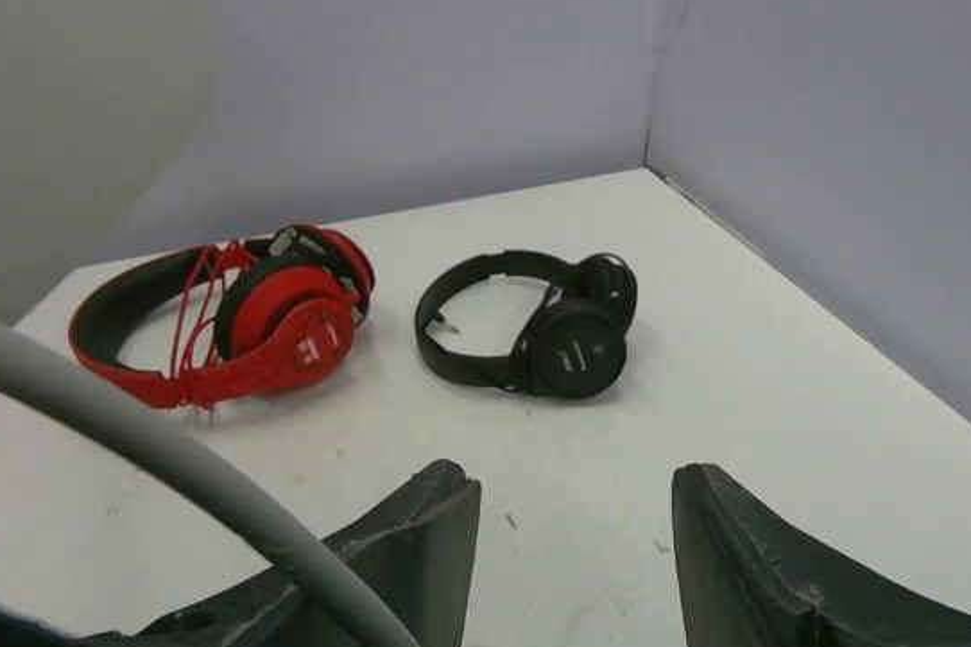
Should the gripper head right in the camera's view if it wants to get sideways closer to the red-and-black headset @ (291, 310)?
No

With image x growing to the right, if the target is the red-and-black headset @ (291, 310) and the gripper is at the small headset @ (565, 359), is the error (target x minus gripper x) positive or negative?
Negative

